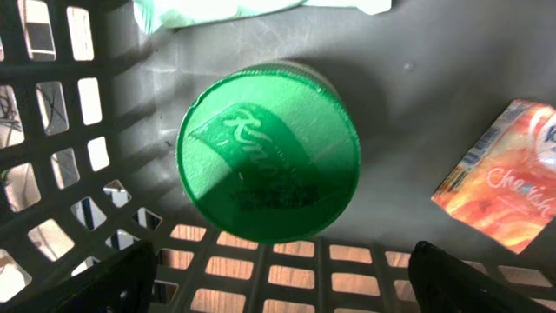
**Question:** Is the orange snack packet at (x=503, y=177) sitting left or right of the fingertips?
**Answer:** Right.

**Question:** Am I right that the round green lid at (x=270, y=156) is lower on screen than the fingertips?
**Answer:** No.

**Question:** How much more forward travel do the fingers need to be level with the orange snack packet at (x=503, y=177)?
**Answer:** 6.0 centimetres.

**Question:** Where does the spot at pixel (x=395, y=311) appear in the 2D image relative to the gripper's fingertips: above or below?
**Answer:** Below.

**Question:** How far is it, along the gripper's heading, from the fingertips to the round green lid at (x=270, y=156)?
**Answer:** 1.4 centimetres.

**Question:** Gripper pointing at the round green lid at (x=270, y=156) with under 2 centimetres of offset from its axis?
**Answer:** No.

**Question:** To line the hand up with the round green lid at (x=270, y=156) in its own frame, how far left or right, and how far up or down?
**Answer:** Left 0.2 centimetres / up 3.1 centimetres.

